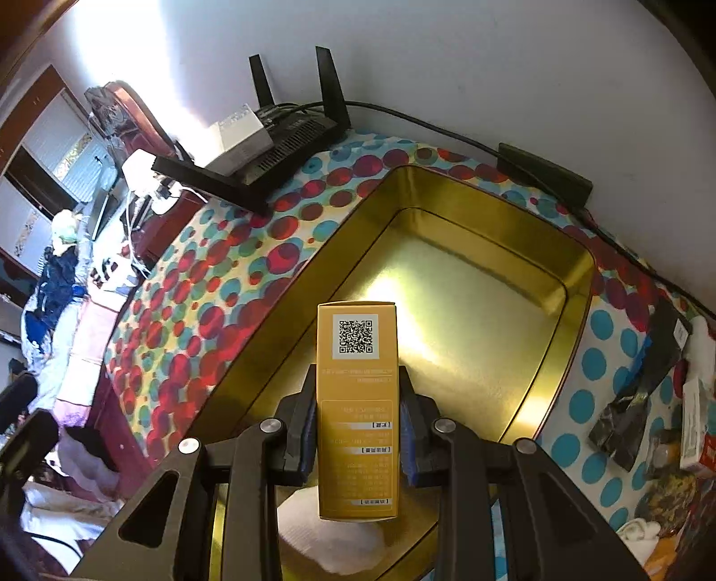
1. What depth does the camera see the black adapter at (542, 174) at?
Roughly 7.7 inches from the viewpoint.
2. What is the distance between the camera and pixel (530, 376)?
Maybe 5.9 inches.
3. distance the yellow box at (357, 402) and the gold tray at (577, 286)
About 6.2 inches.
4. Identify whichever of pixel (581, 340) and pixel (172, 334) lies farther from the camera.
Pixel (172, 334) sits farther back.
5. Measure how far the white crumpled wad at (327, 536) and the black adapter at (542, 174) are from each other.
About 12.5 inches.
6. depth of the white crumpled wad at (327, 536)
Depth: 4.0 inches.
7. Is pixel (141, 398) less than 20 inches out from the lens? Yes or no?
yes
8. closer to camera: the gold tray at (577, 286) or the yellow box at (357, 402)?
That's the yellow box.
